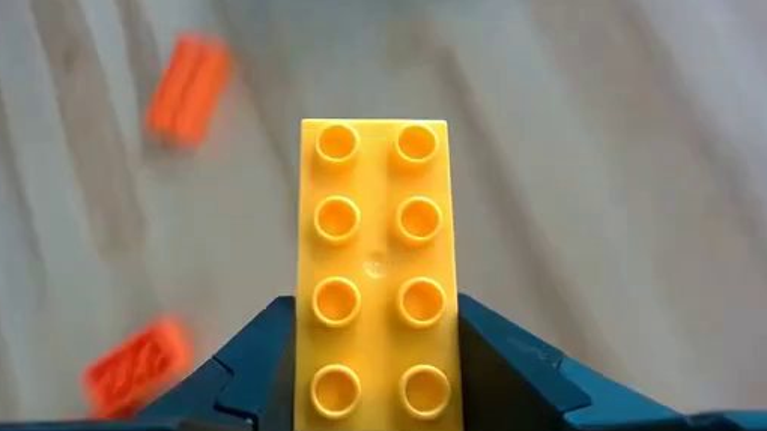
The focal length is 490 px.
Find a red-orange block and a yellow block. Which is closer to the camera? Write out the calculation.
Red-orange block: at (143, 368), depth ≈ 28.6 cm
Yellow block: at (376, 338), depth ≈ 8.7 cm
Depths: 8.7 < 28.6
Closer: yellow block
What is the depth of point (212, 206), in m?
0.308
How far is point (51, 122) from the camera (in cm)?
34.6
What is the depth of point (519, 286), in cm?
25.9
